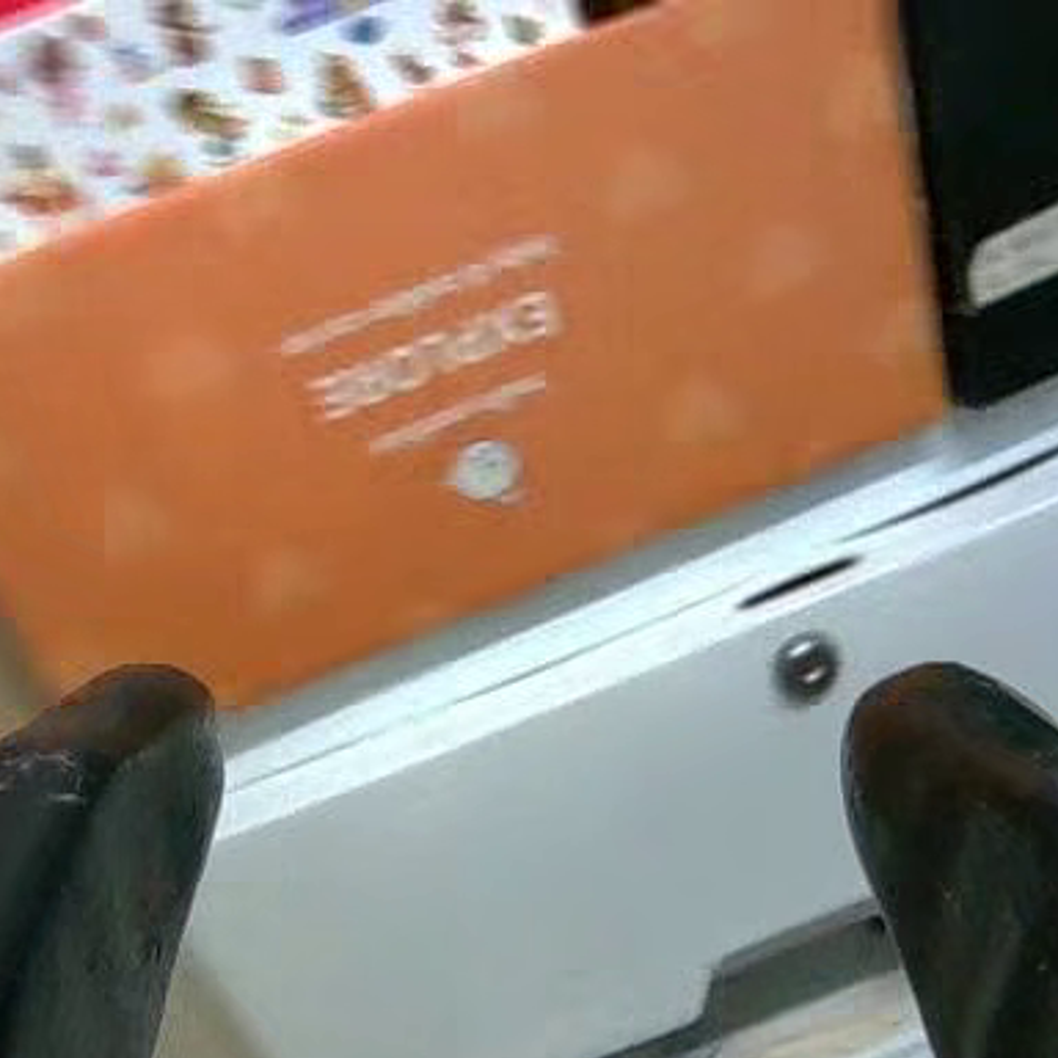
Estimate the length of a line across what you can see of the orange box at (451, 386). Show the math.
Physical size ≈ 14.4 cm
Edges: (345, 126), (533, 586)
Apparent size = √((533 - 345)² + (586 - 126)²) = 497 px
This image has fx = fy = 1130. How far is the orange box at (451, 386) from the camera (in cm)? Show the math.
Distance from the camera = focal length × physical size / apparent size = 1130 × 14.4 / 497 = 32.7 cm
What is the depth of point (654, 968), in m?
0.425
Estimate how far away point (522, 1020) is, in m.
0.423
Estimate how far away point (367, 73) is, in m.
0.288
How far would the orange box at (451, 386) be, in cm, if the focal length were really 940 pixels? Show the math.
Distance from the camera = focal length × physical size / apparent size = 940 × 14.4 / 497 = 27.2 cm
